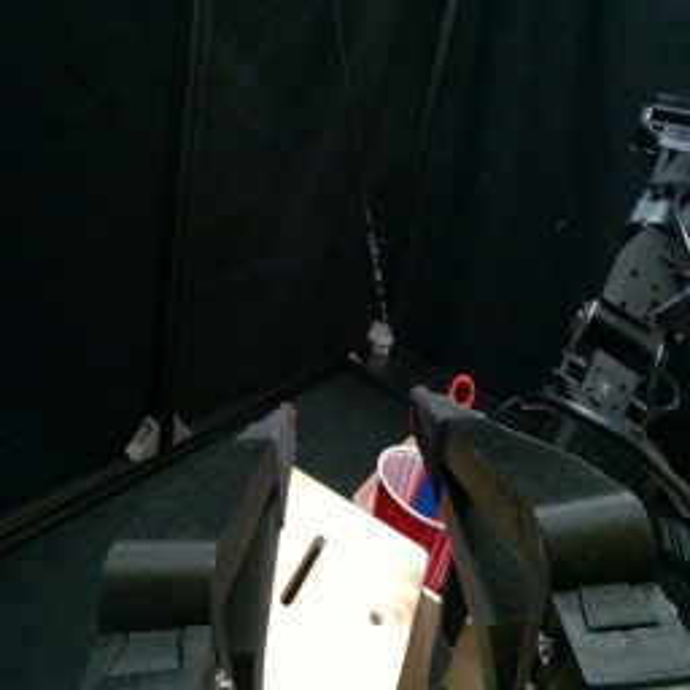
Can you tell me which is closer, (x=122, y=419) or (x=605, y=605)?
(x=605, y=605)

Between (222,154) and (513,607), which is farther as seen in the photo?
(222,154)

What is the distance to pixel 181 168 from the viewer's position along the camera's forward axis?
35.9cm

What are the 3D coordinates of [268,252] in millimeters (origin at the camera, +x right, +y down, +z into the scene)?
(-90, -83, 497)

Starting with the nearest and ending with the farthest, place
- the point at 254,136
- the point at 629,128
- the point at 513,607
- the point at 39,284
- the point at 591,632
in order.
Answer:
the point at 591,632 < the point at 513,607 < the point at 39,284 < the point at 254,136 < the point at 629,128

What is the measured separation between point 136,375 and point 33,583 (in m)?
0.143

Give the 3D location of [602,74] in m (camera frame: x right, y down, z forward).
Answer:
(0.387, -0.307, 0.626)

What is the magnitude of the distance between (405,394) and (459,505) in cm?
58.2

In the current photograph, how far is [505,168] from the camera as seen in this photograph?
2.302 ft

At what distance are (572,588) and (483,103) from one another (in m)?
0.738

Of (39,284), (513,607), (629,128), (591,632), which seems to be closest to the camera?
(591,632)

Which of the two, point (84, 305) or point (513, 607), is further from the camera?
point (84, 305)

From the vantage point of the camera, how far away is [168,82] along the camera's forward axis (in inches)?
13.28

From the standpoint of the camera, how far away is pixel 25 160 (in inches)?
10.72

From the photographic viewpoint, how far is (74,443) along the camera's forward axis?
358 millimetres

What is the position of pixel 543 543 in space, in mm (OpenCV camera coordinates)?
(34, 25, 72)

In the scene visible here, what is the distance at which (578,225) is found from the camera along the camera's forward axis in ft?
2.198

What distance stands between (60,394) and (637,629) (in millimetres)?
385

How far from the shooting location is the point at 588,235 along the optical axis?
0.666 meters

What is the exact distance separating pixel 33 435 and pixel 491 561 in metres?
0.356

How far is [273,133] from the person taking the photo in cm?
45.1

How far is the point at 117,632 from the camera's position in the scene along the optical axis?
6.9 centimetres

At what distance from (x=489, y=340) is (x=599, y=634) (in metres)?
0.725
